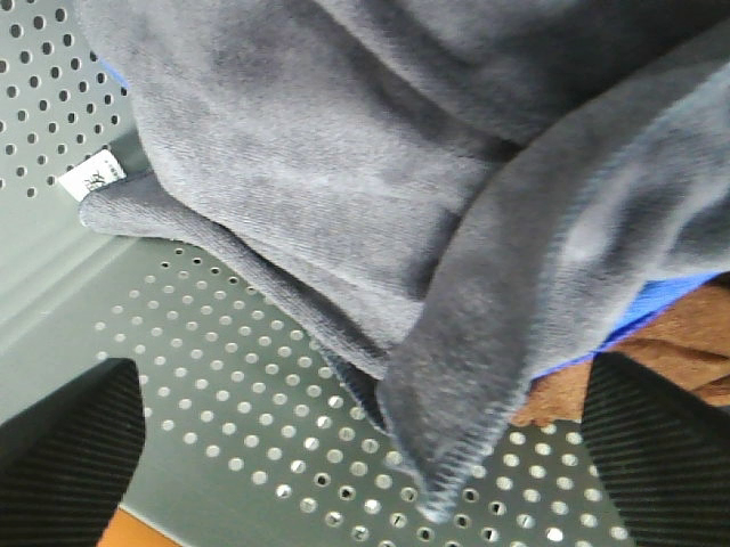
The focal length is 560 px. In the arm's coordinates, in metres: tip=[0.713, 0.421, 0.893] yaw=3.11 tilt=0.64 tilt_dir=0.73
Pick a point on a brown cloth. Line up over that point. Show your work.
Brown cloth: pixel (682, 344)
Going straight down, the gripper lands at: (453, 247)
Error right in the picture ≈ 0.073 m
Error up in the picture ≈ -0.047 m
Picture right, in the arm's axes = (cos(yaw), sin(yaw)) = (cos(3.11), sin(3.11)) = (-1.000, 0.032)
Picture up, in the arm's axes = (-sin(yaw), cos(yaw)) = (-0.032, -1.000)
Move = error right × picture right + error up × picture up = 0.073 × (-1.000, 0.032) + (-0.047) × (-0.032, -1.000) = (-0.071, 0.049) m
Goal = tip + move = (0.713, 0.421) + (-0.071, 0.049) = (0.642, 0.470) m
Length of the move = √((-0.071)² + 0.049²) = 0.086 m
Lined up before moving (within 0.02 m)? 0.086 ≥ 0.02, so no
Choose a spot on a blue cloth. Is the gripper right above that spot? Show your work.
Blue cloth: pixel (657, 295)
Going straight down, the gripper lands at: (453, 247)
Error right in the picture ≈ 0.057 m
Error up in the picture ≈ -0.022 m
Picture right, in the arm's axes = (cos(yaw), sin(yaw)) = (cos(3.11), sin(3.11)) = (-1.000, 0.032)
Picture up, in the arm's axes = (-sin(yaw), cos(yaw)) = (-0.032, -1.000)
Move = error right × picture right + error up × picture up = 0.057 × (-1.000, 0.032) + (-0.022) × (-0.032, -1.000) = (-0.056, 0.024) m
Goal = tip + move = (0.713, 0.421) + (-0.056, 0.024) = (0.657, 0.445) m
Length of the move = √((-0.056)² + 0.024²) = 0.061 m
Lined up (within 0.02 m)? 0.061 ≥ 0.02, so no
